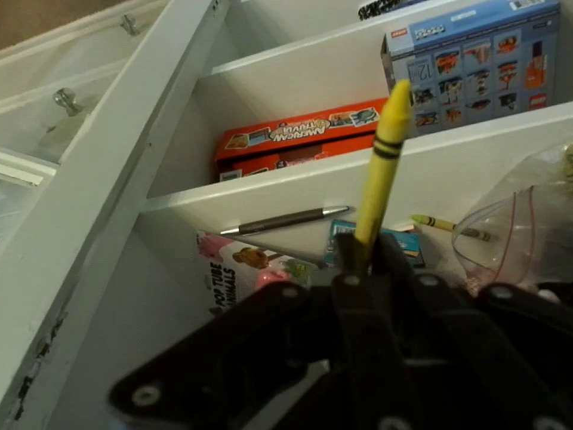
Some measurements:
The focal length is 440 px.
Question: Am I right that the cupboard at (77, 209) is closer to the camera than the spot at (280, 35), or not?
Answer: yep

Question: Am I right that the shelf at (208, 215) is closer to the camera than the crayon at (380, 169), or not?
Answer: nope

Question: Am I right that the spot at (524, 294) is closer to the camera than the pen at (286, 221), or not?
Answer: yep

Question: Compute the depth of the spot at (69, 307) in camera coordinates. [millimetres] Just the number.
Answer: 342

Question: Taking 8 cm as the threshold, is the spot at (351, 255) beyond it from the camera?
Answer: yep

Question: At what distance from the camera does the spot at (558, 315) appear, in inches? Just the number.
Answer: 4.3

